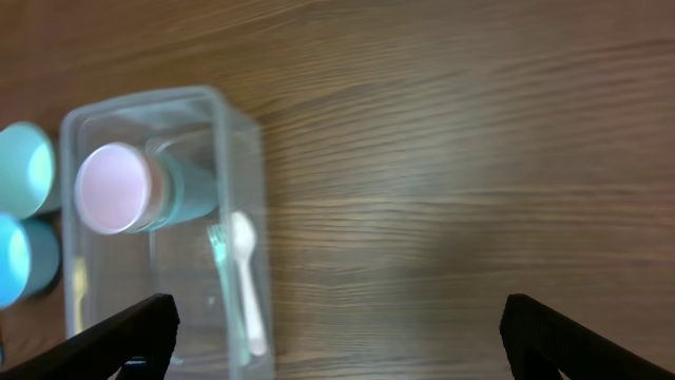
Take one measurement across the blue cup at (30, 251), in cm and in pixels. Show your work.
Actual size ≈ 9.8 cm
Edges: (30, 220), (30, 296)
Size in the image = 296 - 220 = 76 px
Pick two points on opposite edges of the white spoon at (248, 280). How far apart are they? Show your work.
Actual size ≈ 16.2 cm
Edges: (241, 212), (256, 355)
Size in the image = sqrt((256 - 241)^2 + (355 - 212)^2) = 144 px
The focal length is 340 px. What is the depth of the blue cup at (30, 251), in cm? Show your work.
Depth = focal length * actual size / size in the image = 340 * 9.8 / 76 = 43.8 cm
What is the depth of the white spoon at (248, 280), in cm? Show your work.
Depth = focal length * actual size / size in the image = 340 * 16.2 / 144 = 38.2 cm
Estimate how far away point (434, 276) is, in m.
0.336
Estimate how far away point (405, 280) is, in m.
0.343
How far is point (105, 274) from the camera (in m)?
0.450
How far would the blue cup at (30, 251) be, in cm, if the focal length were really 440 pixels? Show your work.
Depth = focal length * actual size / size in the image = 440 * 9.8 / 76 = 56.7 cm
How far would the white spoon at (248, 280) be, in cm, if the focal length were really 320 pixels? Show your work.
Depth = focal length * actual size / size in the image = 320 * 16.2 / 144 = 36.0 cm
